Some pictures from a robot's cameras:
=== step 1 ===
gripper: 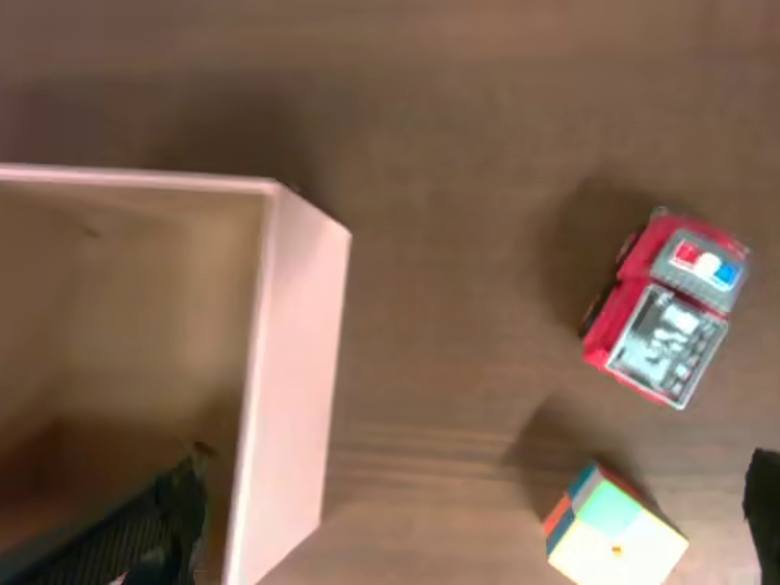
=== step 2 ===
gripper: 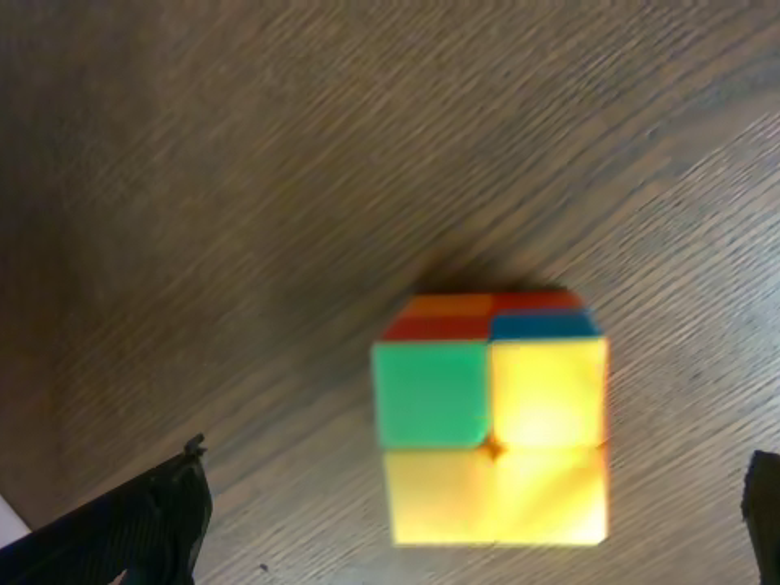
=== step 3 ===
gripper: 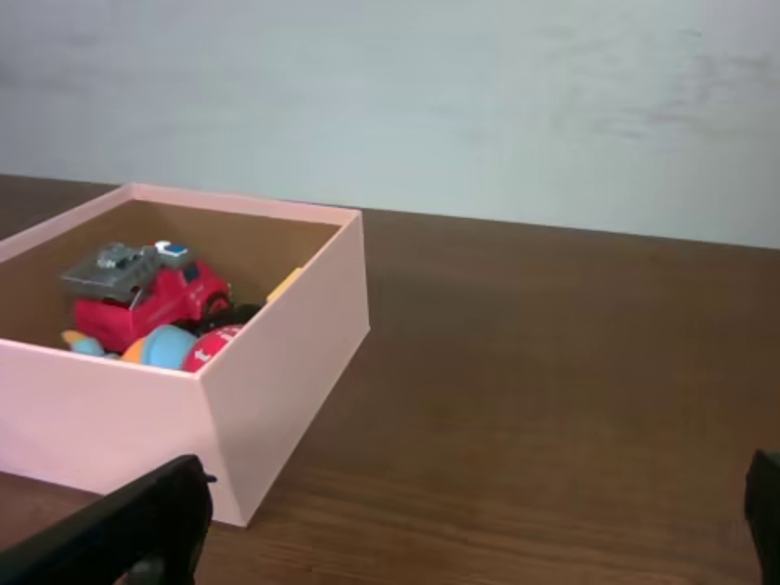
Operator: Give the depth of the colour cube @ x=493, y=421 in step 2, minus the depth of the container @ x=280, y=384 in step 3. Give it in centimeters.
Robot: -17.2 centimetres
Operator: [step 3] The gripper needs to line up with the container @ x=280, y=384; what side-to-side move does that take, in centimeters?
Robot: left: 10.2 centimetres
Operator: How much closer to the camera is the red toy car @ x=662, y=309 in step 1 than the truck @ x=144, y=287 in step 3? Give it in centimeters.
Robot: 10.6 centimetres
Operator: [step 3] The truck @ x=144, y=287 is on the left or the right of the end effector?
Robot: left
